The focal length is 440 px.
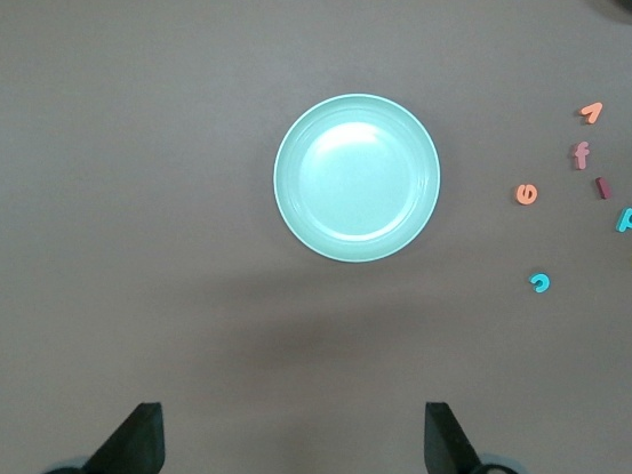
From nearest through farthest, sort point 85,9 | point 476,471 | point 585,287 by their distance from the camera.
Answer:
point 476,471, point 85,9, point 585,287

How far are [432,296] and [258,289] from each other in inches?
8.86

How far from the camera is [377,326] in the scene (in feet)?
1.896

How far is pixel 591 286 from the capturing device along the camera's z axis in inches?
22.48

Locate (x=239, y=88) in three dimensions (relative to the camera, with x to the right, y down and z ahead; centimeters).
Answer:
(-9.1, -17.7, 53.2)

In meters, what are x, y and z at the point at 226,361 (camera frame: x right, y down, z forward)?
(-0.118, 0.165, 0.585)

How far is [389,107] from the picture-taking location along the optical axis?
1.687 ft

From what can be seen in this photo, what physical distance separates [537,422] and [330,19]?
0.593 m

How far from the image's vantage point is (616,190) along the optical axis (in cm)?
55.2

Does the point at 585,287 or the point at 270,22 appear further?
the point at 585,287

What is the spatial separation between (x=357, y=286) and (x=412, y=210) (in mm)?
119

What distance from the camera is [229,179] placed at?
54.9 centimetres

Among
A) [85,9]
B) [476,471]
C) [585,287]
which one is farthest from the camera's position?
[585,287]

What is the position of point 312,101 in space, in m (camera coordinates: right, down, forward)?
(-0.004, -0.163, 0.535)

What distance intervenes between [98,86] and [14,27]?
112 mm

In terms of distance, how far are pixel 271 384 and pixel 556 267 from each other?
404 millimetres

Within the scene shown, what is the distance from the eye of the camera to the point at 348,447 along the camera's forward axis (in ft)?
1.982

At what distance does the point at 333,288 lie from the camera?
570 millimetres

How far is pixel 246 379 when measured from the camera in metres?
0.588

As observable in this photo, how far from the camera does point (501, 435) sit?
0.603m

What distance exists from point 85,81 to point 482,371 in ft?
2.042

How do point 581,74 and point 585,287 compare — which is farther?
point 585,287
